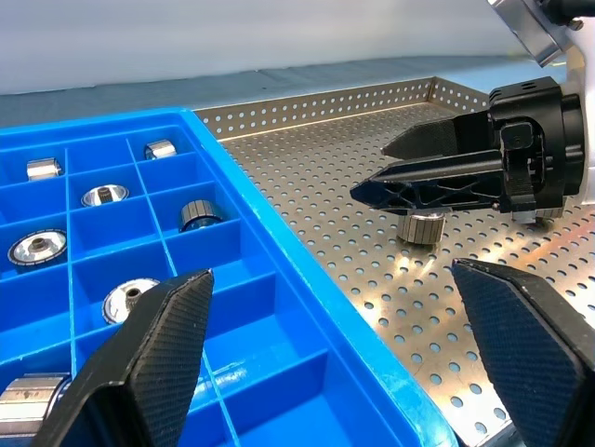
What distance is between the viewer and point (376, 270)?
0.907 feet

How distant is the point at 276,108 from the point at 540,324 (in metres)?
0.440

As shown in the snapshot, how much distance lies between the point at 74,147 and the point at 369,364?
0.278m

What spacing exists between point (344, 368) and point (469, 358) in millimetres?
108

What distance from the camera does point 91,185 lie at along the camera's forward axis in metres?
0.265

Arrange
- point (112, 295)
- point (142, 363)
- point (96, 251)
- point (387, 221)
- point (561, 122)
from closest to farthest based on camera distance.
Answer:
1. point (142, 363)
2. point (561, 122)
3. point (112, 295)
4. point (96, 251)
5. point (387, 221)

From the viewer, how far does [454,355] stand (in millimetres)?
220

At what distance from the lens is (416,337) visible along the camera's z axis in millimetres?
228

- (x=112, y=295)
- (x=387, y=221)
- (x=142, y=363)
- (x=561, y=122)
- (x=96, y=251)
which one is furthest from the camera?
(x=387, y=221)

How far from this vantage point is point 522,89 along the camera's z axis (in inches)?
6.25

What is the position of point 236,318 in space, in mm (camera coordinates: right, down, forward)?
(-36, 52, 210)

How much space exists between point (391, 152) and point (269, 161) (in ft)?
0.525

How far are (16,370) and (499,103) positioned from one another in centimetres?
24.0

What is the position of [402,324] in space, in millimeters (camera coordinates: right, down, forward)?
(66, 62, 236)

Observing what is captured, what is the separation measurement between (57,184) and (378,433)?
26.0 centimetres

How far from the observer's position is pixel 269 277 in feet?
0.664

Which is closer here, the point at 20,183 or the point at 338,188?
the point at 20,183

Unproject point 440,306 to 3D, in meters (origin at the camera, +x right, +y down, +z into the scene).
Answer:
(0.097, 0.054, 0.251)

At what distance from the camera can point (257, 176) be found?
37.2cm

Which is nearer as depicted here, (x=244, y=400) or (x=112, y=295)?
(x=244, y=400)

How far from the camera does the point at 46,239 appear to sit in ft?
0.735

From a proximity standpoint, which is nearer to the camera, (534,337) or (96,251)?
(534,337)

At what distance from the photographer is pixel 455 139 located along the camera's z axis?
0.774 feet
